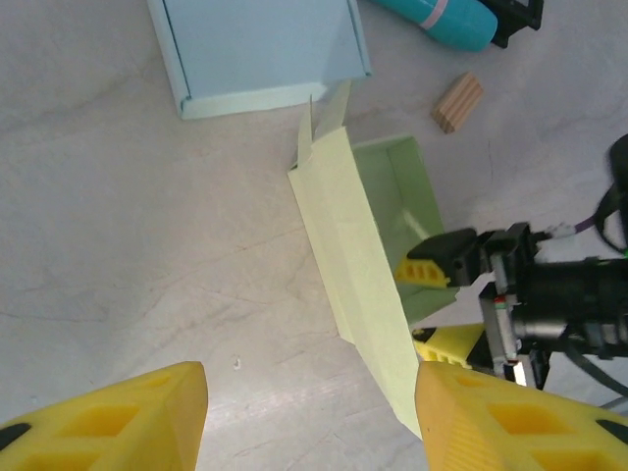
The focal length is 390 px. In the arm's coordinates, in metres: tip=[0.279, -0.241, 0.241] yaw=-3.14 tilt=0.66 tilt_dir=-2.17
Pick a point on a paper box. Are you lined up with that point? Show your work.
Paper box: at (238, 56)
Where the gripper would land if lowered vertically: (193, 302)
Error right in the image ≈ 0.021 m
Error up in the image ≈ 0.176 m
Image right, in the arm's axes = (cos(yaw), sin(yaw)) = (cos(-3.14), sin(-3.14)) = (-1.000, -0.002)
Image up, in the arm's axes = (-sin(yaw), cos(yaw)) = (0.002, -1.000)
Move = error right · image right + error up · image up = 0.021 · (-1.000, -0.002) + 0.176 · (0.002, -1.000) = (-0.021, -0.176) m
New position = tip + move = (0.279, -0.241) + (-0.021, -0.176) = (0.258, -0.417) m
Distance to move = √((-0.021)² + (-0.176)²) = 0.177 m
Lined up (within 0.02 m)? 0.177 ≥ 0.02, so no
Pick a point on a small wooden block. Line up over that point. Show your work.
Small wooden block: at (449, 113)
Where the gripper would land if lowered vertically: (193, 302)
Error right in the image ≈ 0.235 m
Error up in the image ≈ 0.176 m
Image right, in the arm's axes = (cos(yaw), sin(yaw)) = (cos(-3.14), sin(-3.14)) = (-1.000, -0.002)
Image up, in the arm's axes = (-sin(yaw), cos(yaw)) = (0.002, -1.000)
Move = error right · image right + error up · image up = 0.235 · (-1.000, -0.002) + 0.176 · (0.002, -1.000) = (-0.235, -0.176) m
New position = tip + move = (0.279, -0.241) + (-0.235, -0.176) = (0.044, -0.417) m
Distance to move = √((-0.235)² + (-0.176)²) = 0.294 m
Lined up before the move (within 0.02 m)? 0.294 ≥ 0.02, so no
